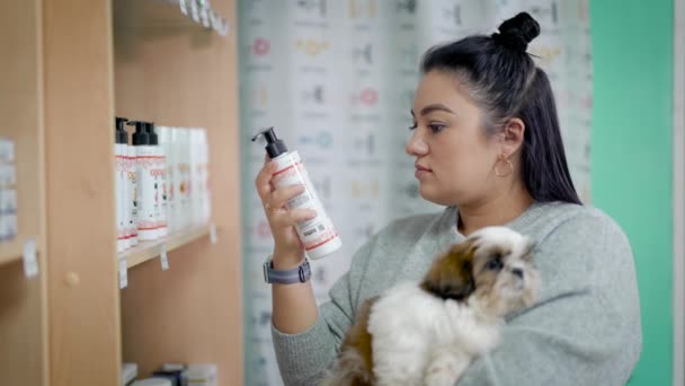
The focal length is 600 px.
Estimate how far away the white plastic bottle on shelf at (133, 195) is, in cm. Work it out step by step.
Edge pixels: (132, 145), (134, 245)
True span ≈ 22.4 cm
Span in the image = √((134 - 132)² + (245 - 145)²) = 100 px
Depth = focal length × true span / span in the image = 600 × 22.4 / 100 = 134.4 cm
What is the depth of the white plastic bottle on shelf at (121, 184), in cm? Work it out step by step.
Edge pixels: (120, 117), (124, 250)
True span ≈ 28.1 cm
Span in the image = √((124 - 120)² + (250 - 117)²) = 133 px
Depth = focal length × true span / span in the image = 600 × 28.1 / 133 = 126.8 cm
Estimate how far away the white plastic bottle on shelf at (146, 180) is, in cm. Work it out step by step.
Edge pixels: (143, 121), (151, 239)
True span ≈ 27.4 cm
Span in the image = √((151 - 143)² + (239 - 121)²) = 118 px
Depth = focal length × true span / span in the image = 600 × 27.4 / 118 = 139.3 cm
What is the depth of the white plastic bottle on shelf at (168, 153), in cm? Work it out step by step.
Edge pixels: (160, 126), (174, 231)
True span ≈ 27.8 cm
Span in the image = √((174 - 160)² + (231 - 126)²) = 106 px
Depth = focal length × true span / span in the image = 600 × 27.8 / 106 = 157.4 cm
